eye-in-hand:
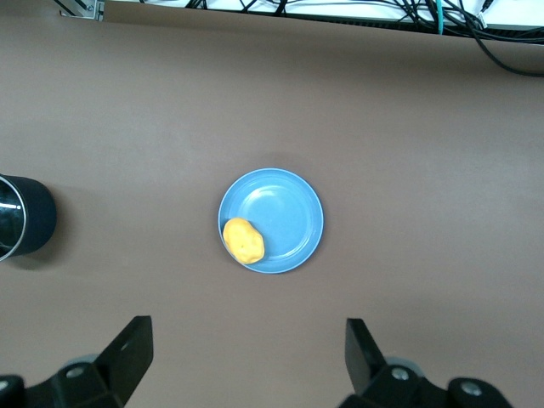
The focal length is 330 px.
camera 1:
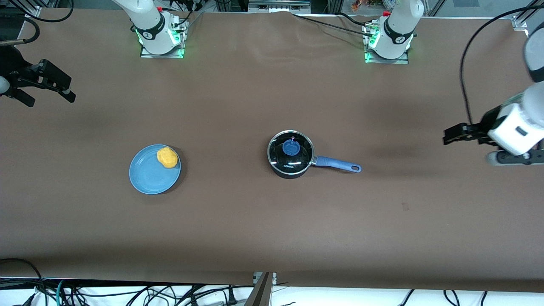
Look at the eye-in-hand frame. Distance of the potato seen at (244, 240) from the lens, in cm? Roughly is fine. 59
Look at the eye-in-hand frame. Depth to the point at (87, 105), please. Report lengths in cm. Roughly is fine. 67
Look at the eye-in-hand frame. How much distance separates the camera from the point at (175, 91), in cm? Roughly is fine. 66
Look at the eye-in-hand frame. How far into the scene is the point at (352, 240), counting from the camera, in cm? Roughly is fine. 64
